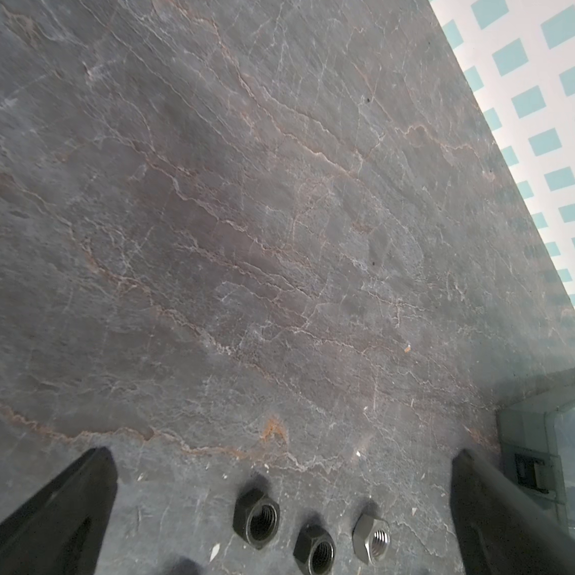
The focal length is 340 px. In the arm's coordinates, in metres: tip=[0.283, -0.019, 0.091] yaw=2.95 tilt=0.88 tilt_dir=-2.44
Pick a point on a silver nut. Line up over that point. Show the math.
Silver nut: at (371, 532)
Spot straight below the gripper: (167, 420)
Error right in the picture ≈ 0.130 m
Error up in the picture ≈ -0.078 m
Picture right, in the arm's axes = (cos(yaw), sin(yaw)) = (cos(2.95), sin(2.95)) = (-0.982, 0.190)
Picture up, in the arm's axes = (-sin(yaw), cos(yaw)) = (-0.190, -0.982)
Move = error right × picture right + error up × picture up = 0.130 × (-0.982, 0.190) + (-0.078) × (-0.190, -0.982) = (-0.113, 0.101) m
Goal = tip + move = (0.283, -0.019) + (-0.113, 0.101) = (0.170, 0.082) m
Distance to move = √((-0.113)² + 0.101²) = 0.152 m
Lined up before the move (within 0.02 m)? 0.152 ≥ 0.02, so no
